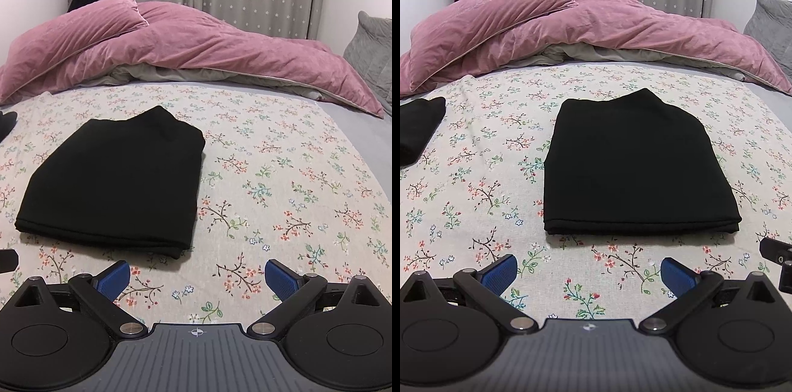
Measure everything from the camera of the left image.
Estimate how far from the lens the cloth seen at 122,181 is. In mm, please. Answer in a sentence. The camera is separated from the cloth seen at 122,181 by 281 millimetres.
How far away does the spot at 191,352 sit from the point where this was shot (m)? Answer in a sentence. Seen from the camera, the spot at 191,352 lies at a depth of 0.046 metres.
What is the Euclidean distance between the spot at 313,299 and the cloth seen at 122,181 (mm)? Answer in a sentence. The straight-line distance between the spot at 313,299 and the cloth seen at 122,181 is 261 millimetres.
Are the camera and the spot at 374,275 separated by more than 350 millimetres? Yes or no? no
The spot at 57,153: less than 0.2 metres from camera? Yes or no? no
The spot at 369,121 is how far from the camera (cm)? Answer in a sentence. In camera coordinates, the spot at 369,121 has a depth of 63.0 centimetres.
